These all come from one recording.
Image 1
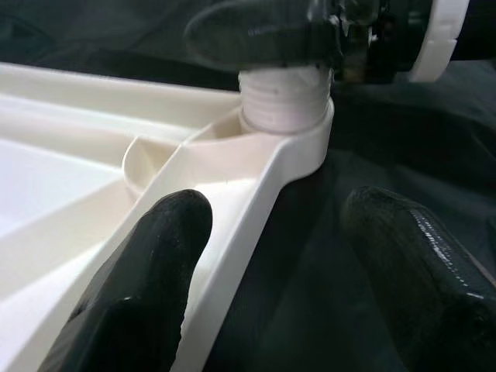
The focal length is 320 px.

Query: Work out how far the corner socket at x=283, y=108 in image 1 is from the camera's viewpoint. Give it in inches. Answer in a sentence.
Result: The corner socket at x=283, y=108 in image 1 is at a depth of 5.4 in.
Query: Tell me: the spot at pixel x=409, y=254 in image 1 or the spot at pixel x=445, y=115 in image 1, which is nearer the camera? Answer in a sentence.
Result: Between the spot at pixel x=409, y=254 in image 1 and the spot at pixel x=445, y=115 in image 1, the one closer to the camera is the spot at pixel x=409, y=254 in image 1.
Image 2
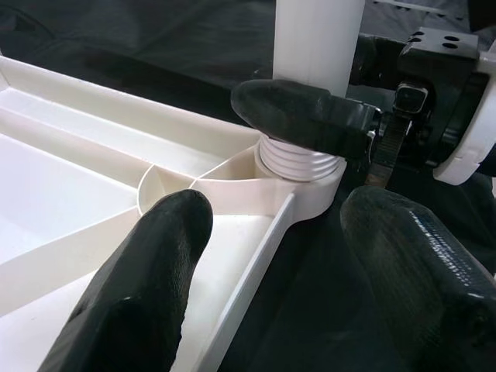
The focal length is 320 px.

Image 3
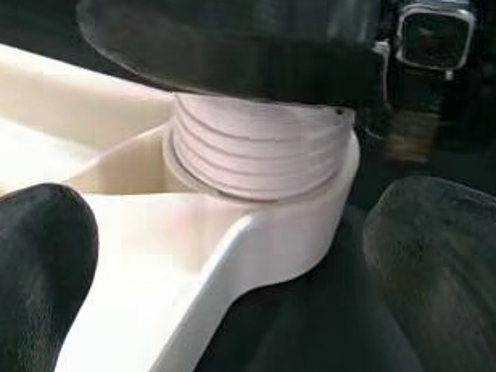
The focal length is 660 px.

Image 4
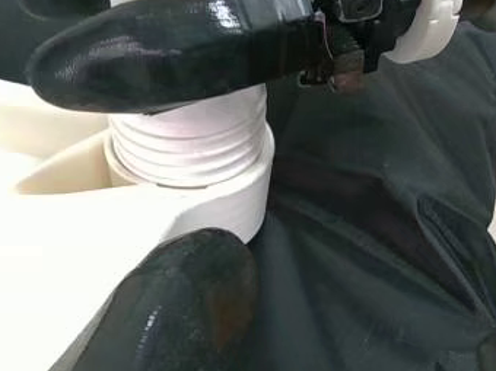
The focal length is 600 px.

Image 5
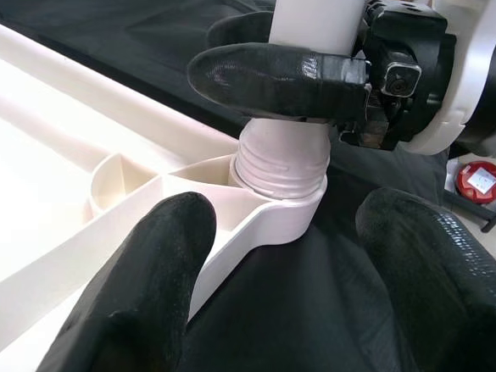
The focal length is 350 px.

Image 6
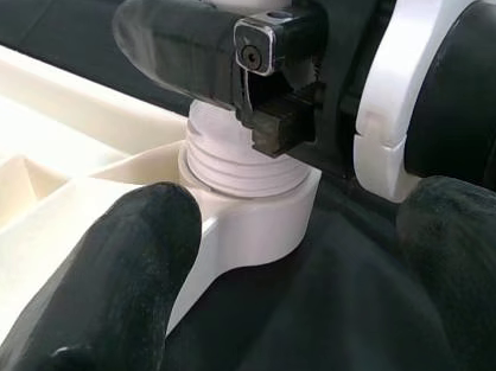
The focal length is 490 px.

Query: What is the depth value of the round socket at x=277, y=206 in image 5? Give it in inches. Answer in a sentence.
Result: In camera coordinates, the round socket at x=277, y=206 in image 5 has a depth of 6.4 in.
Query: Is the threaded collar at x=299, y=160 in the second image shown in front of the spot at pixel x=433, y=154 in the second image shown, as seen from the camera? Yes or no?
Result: no
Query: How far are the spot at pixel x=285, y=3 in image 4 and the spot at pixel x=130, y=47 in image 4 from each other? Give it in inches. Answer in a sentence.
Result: The spot at pixel x=285, y=3 in image 4 and the spot at pixel x=130, y=47 in image 4 are 1.3 in apart.
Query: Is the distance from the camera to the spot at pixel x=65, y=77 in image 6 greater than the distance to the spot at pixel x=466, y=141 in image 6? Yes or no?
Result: yes
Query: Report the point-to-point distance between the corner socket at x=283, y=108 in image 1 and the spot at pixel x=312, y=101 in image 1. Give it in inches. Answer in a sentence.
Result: The actual distance between the corner socket at x=283, y=108 in image 1 and the spot at pixel x=312, y=101 in image 1 is close to 0.5 in.
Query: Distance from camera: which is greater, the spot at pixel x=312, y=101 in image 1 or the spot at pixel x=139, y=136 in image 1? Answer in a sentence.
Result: Measured from the camera, the farther of the spot at pixel x=312, y=101 in image 1 and the spot at pixel x=139, y=136 in image 1 is the spot at pixel x=139, y=136 in image 1.
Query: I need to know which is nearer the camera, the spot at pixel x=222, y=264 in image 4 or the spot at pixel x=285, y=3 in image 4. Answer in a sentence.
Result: The nearer to the camera, of the spot at pixel x=222, y=264 in image 4 and the spot at pixel x=285, y=3 in image 4, is the spot at pixel x=222, y=264 in image 4.
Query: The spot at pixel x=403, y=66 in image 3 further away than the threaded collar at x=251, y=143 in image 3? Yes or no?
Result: no
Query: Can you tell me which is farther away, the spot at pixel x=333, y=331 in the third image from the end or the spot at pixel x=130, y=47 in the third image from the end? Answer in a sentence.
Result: Between the spot at pixel x=333, y=331 in the third image from the end and the spot at pixel x=130, y=47 in the third image from the end, the greater distance from the camera belongs to the spot at pixel x=333, y=331 in the third image from the end.
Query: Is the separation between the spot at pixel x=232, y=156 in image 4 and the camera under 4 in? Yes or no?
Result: no
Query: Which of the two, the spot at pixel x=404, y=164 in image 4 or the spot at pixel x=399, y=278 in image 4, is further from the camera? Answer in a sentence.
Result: Comparing how far the spot at pixel x=404, y=164 in image 4 and the spot at pixel x=399, y=278 in image 4 are from the camera, the farther is the spot at pixel x=404, y=164 in image 4.
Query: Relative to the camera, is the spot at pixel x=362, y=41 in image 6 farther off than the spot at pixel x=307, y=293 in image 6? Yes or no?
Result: no
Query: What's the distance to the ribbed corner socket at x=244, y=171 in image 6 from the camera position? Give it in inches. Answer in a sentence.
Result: The ribbed corner socket at x=244, y=171 in image 6 sits 6.0 in from the camera.
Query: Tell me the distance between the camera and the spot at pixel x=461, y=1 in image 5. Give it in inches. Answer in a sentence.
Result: From where the picture was taken, the spot at pixel x=461, y=1 in image 5 is about 4.4 in away.
